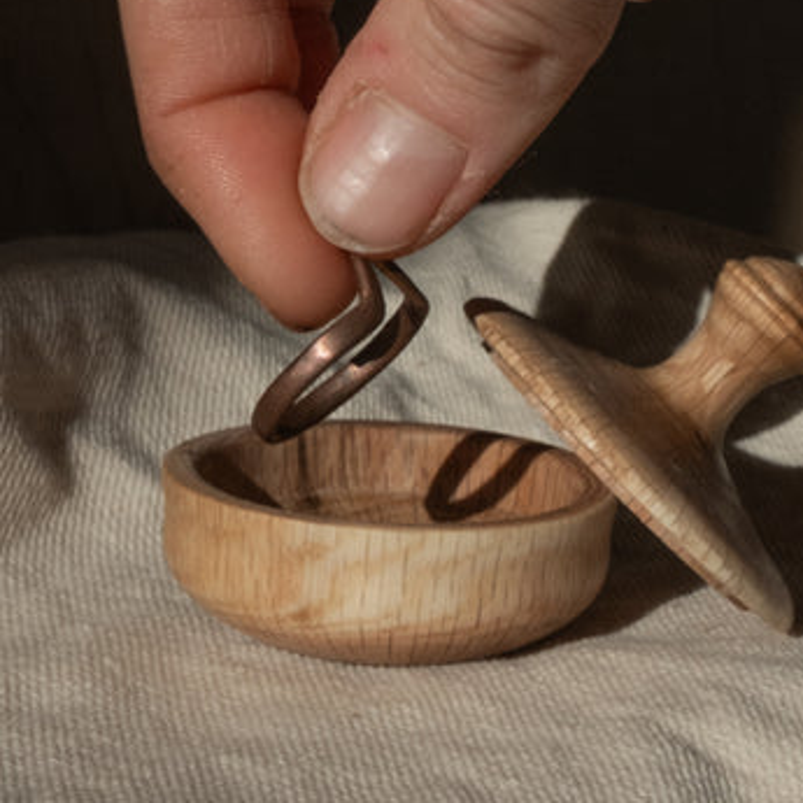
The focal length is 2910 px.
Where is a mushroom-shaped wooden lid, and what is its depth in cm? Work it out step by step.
Pixel: (678, 413)
Opposite edges: (482, 301), (790, 627)
Size in pixels = sqrt((790 - 482)^2 + (627 - 301)^2) = 448 px
True size: about 5.3 cm
Depth = focal length * true size / size in pixels = 2910 * 5.3 / 448 = 34.4 cm
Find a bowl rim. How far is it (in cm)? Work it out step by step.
Pixel: (199, 485)
Opposite edges: (161, 471), (613, 499)
Size in pixels = sqrt((613 - 161)^2 + (499 - 471)^2) = 453 px
True size: about 5.4 cm
Depth = focal length * true size / size in pixels = 2910 * 5.4 / 453 = 34.7 cm
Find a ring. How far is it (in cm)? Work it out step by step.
Pixel: (336, 345)
Opposite edges: (264, 441), (410, 282)
Size in pixels = sqrt((410 - 264)^2 + (441 - 282)^2) = 216 px
True size: about 2.7 cm
Depth = focal length * true size / size in pixels = 2910 * 2.7 / 216 = 36.4 cm
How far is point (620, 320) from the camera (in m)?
0.43
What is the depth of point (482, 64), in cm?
32.6
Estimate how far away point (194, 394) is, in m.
0.41
